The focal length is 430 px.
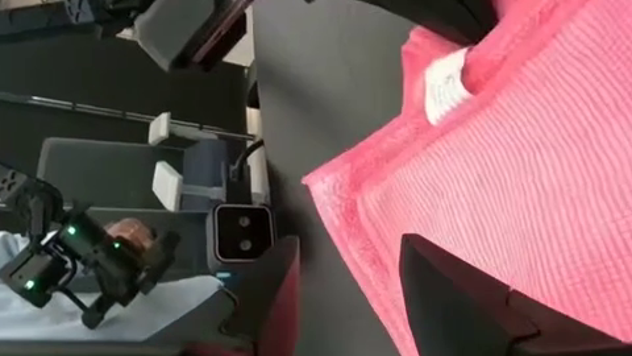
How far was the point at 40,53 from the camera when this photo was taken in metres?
2.05

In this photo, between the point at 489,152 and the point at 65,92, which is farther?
the point at 65,92

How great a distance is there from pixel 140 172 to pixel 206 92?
942mm

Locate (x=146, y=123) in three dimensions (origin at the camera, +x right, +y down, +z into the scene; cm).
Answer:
(-86.4, -27.9, 216.3)

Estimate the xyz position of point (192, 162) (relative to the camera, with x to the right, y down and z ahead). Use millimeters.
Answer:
(-487, -60, 1681)

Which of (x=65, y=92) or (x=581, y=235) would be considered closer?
(x=581, y=235)

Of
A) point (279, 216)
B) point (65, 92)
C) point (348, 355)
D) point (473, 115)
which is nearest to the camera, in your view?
point (473, 115)

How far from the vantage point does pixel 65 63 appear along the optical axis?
2.09 metres

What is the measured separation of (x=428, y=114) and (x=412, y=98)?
1.4 cm

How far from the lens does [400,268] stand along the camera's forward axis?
4.08 inches

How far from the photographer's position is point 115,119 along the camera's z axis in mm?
2086

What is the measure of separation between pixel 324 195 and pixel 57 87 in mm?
2253

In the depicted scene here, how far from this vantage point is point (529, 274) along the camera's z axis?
0.447ft

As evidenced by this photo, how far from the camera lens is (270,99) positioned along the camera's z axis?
0.36 meters

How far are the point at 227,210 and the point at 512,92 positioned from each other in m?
0.22

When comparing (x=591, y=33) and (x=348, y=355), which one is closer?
(x=591, y=33)

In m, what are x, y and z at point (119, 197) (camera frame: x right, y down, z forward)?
(-0.728, 0.070, 1.561)

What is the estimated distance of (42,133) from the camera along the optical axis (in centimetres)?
188.9

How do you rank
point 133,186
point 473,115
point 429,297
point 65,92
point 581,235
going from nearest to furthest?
point 429,297, point 581,235, point 473,115, point 133,186, point 65,92

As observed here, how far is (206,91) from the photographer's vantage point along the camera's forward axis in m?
2.45

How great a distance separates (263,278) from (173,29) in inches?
4.23

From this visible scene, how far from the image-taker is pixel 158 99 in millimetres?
2264

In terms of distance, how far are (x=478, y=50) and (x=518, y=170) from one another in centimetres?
4.6
